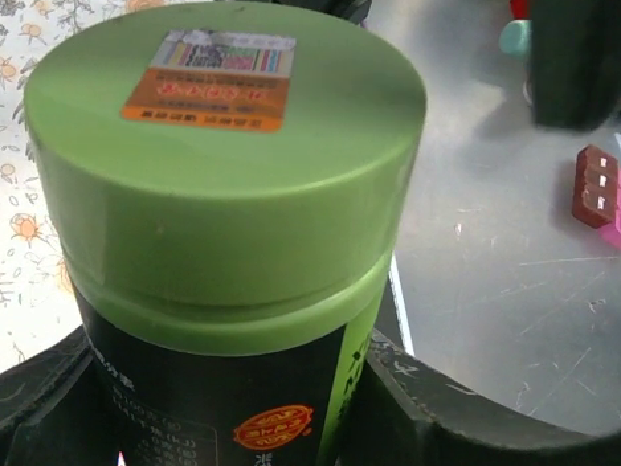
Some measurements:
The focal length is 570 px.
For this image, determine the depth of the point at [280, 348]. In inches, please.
About 2.9 in.
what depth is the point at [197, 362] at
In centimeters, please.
About 7.2 cm.
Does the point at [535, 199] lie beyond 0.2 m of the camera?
Yes.
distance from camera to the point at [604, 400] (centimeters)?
About 53.0 cm.
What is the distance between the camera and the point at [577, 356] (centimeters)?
About 53.8 cm.
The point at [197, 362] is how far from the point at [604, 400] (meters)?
About 0.547 m.
